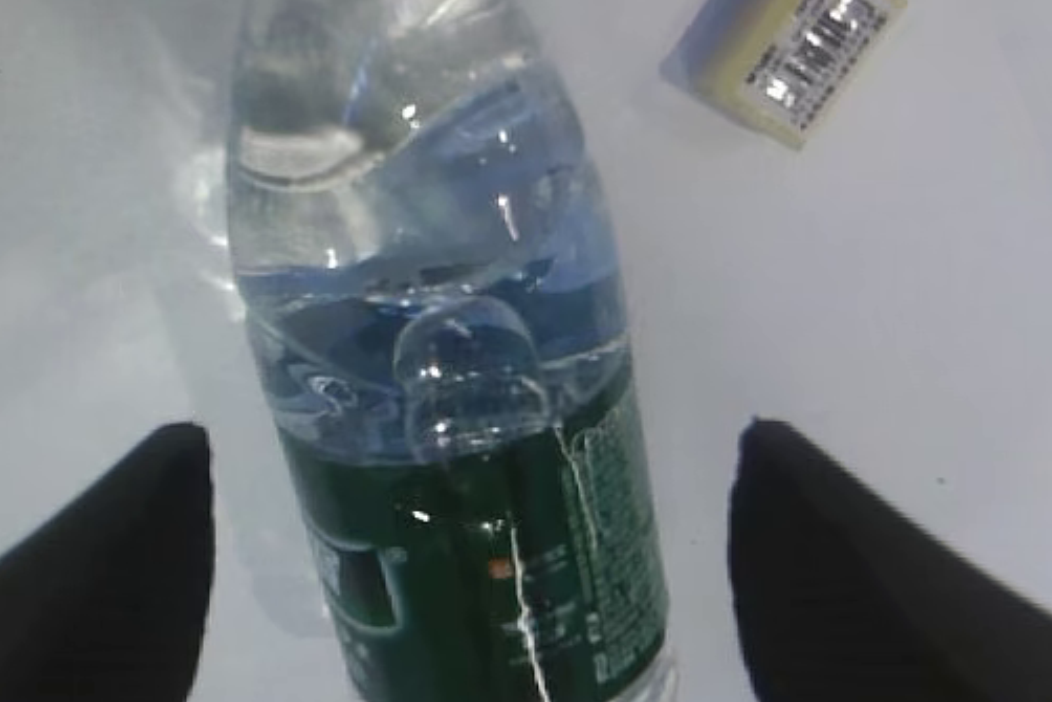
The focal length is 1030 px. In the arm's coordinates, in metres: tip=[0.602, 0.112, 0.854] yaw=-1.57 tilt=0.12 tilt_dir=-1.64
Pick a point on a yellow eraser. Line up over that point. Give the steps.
Yellow eraser: at (789, 36)
Spot straight below the gripper: (453, 390)
Offset right in the image ≈ 0.063 m
Offset up in the image ≈ 0.039 m
Image right, in the arm's axes = (cos(yaw), sin(yaw)) = (cos(-1.57), sin(-1.57)) = (0.001, -1.000)
Image up, in the arm's axes = (-sin(yaw), cos(yaw)) = (1.000, 0.001)
Move = offset right · image right + offset up · image up = 0.063 · (0.001, -1.000) + 0.039 · (1.000, 0.001) = (0.039, -0.063) m
Goal = tip + move = (0.602, 0.112) + (0.039, -0.063) = (0.641, 0.049) m
Length of the move = √(0.039² + (-0.063)²) = 0.074 m
Lined up before the move (within 0.02 m)? 0.074 ≥ 0.02, so no
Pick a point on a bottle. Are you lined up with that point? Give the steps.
Bottle: at (436, 302)
Spot straight below the gripper: (453, 390)
Offset right in the image ≈ -0.002 m
Offset up in the image ≈ 0.013 m
Image right, in the arm's axes = (cos(yaw), sin(yaw)) = (cos(-1.57), sin(-1.57)) = (0.001, -1.000)
Image up, in the arm's axes = (-sin(yaw), cos(yaw)) = (1.000, 0.001)
Move = offset right · image right + offset up · image up = -0.002 · (0.001, -1.000) + 0.013 · (1.000, 0.001) = (0.013, 0.002) m
Goal = tip + move = (0.602, 0.112) + (0.013, 0.002) = (0.615, 0.114) m
Length of the move = √(0.013² + 0.002²) = 0.013 m
Lined up (within 0.02 m)? 0.013 < 0.02, so yes
